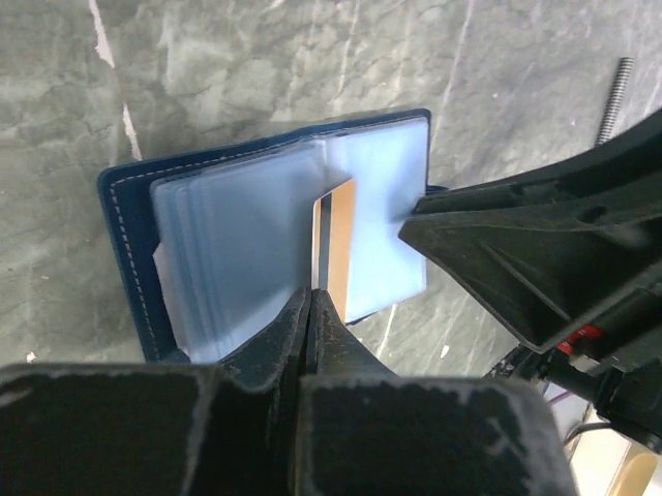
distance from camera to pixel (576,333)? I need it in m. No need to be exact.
about 0.17 m

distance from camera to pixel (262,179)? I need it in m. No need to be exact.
about 0.14 m

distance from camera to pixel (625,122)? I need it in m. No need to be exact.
about 0.42 m

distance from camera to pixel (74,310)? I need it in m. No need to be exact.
about 0.13 m

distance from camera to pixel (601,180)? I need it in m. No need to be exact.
about 0.16 m

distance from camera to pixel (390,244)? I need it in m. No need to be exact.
about 0.21 m

